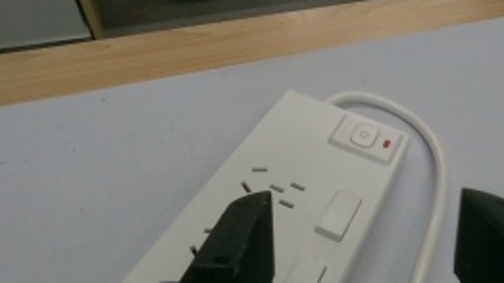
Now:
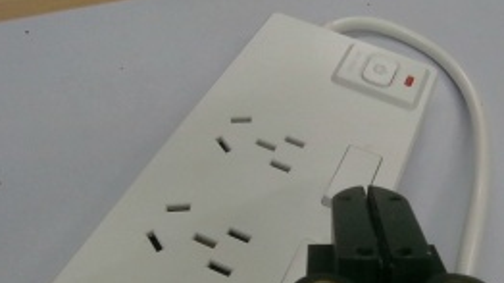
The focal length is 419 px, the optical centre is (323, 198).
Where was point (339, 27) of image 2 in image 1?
[338, 100]
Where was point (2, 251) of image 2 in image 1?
[84, 259]
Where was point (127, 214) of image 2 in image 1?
[177, 234]
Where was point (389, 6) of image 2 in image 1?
[380, 82]
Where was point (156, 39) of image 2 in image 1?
[198, 106]
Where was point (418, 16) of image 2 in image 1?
[402, 90]
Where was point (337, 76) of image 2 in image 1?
[332, 139]
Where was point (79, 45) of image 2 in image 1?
[140, 110]
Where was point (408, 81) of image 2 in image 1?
[386, 144]
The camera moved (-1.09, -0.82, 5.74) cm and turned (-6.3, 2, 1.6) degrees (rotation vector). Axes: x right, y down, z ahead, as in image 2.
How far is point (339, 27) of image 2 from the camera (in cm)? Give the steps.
Match in image 1: (338, 100)
Lens distortion: small
Without the rotation = (338, 100) rotated by (6.3, -2, -1.6) degrees = (320, 50)
Parallax in y = 50 - 27 = 23 px
Pixels from centre = 50 - 198 = -148 px
Depth = (focal length * move down - pixels from centre * move ahead) / parallax = (419 * (-0.82) - (-148) * 5.74) / 23 = (-343.58 - (-849.52)) / 23 = 505.94 / 23 = 22.0 cm
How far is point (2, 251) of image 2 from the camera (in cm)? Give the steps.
Match in image 1: (84, 259)
Lens distortion: small
Without the rotation = (84, 259) rotated by (6.3, -2, -1.6) degrees = (68, 220)
Parallax in x = 68 - 2 = 66 px
Pixels from centre = 68 - 323 = -255 px
Depth = (focal length * move right - pixels from centre * move ahead) / parallax = (419 * (-1.09) - (-255) * 5.74) / 66 = (-456.71 - (-1463.7)) / 66 = 1006.99 / 66 = 15.3 cm
